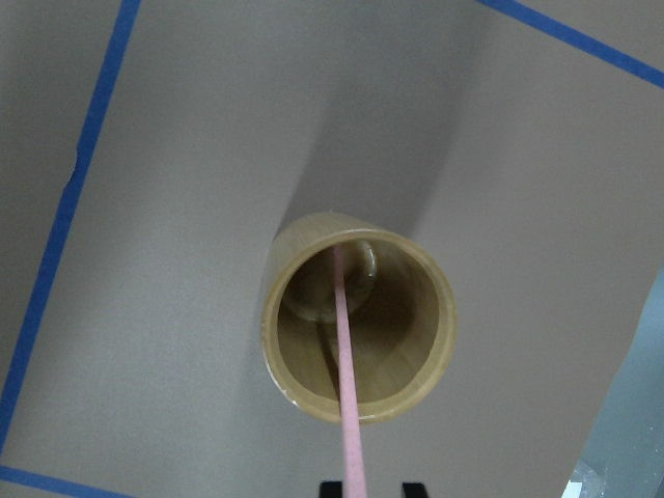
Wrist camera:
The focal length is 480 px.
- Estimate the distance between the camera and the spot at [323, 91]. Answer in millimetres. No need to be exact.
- 302mm.
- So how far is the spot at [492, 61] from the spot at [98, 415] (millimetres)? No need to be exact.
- 346mm.
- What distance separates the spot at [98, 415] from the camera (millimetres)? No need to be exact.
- 313mm.
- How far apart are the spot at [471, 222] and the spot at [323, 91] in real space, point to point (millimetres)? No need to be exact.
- 132mm.
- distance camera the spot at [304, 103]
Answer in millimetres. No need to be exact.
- 302mm.
